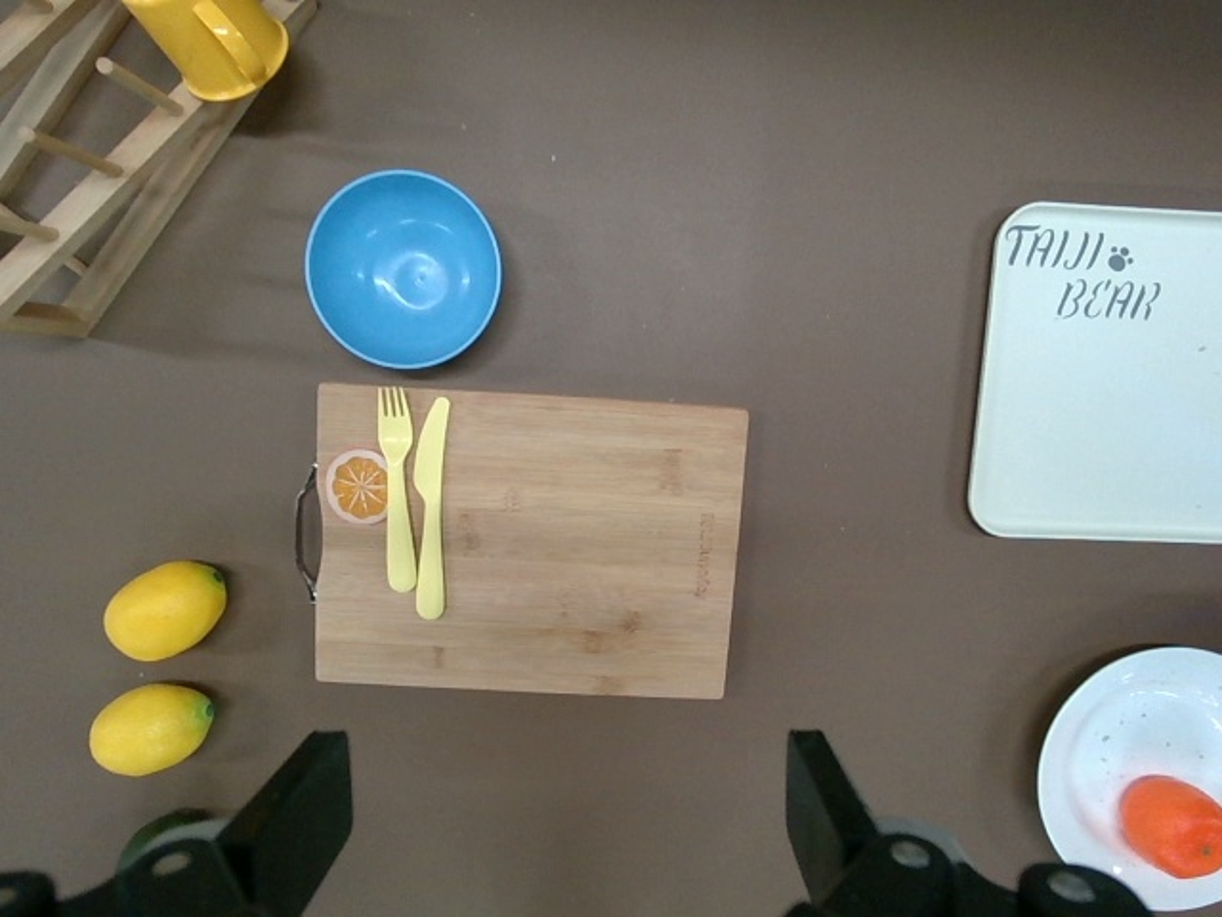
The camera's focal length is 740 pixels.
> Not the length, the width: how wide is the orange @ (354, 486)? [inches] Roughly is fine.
Best guess: 2 inches.
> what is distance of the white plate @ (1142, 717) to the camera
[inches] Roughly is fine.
Estimated at 25 inches.
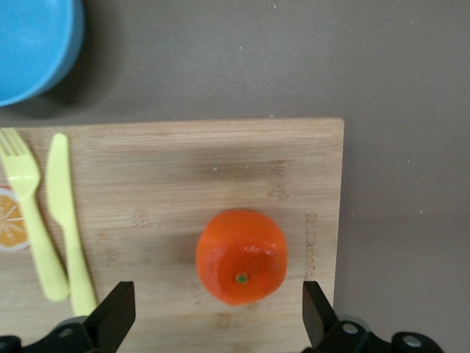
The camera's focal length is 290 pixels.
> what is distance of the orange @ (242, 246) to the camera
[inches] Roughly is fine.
Estimated at 8 inches.
